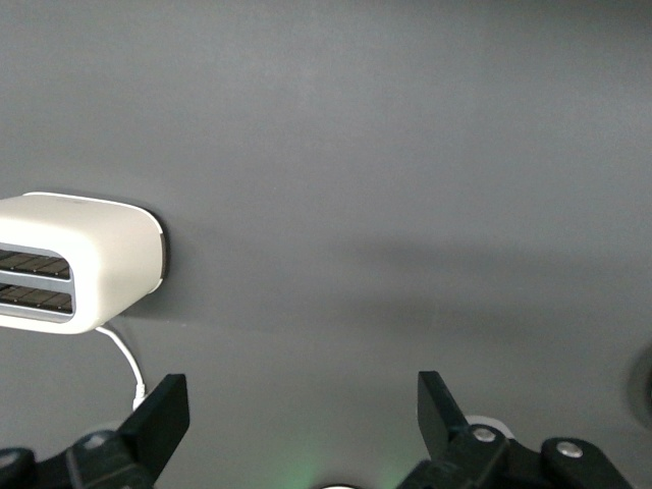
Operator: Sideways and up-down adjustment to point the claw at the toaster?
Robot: left by 0.256 m, up by 0.027 m
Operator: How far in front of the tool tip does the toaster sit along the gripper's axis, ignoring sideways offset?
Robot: about 0.262 m
